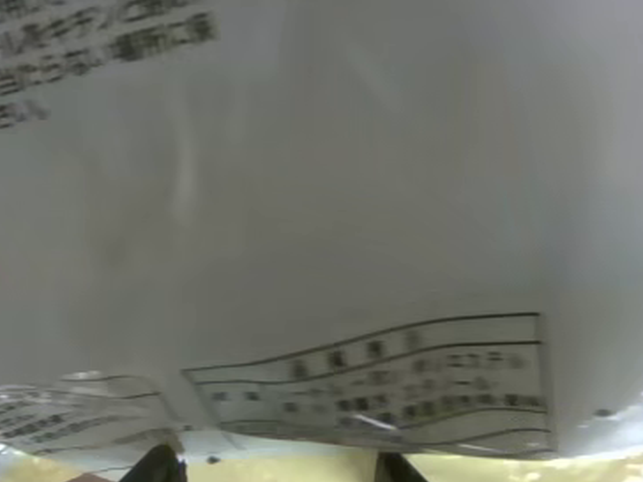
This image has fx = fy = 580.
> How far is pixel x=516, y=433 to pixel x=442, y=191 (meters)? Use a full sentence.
As the crow flies, pixel x=516, y=433 to pixel x=442, y=191 is 0.04 meters.
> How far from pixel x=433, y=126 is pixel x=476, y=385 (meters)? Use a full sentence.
From pixel x=476, y=385 to pixel x=433, y=126 it is 0.04 meters.
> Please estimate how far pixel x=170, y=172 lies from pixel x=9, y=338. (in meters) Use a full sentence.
A straight line from pixel x=170, y=172 to pixel x=9, y=338 would be 0.04 meters long.
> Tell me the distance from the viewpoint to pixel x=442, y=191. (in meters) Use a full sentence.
From the lens, pixel x=442, y=191 is about 0.06 meters away.
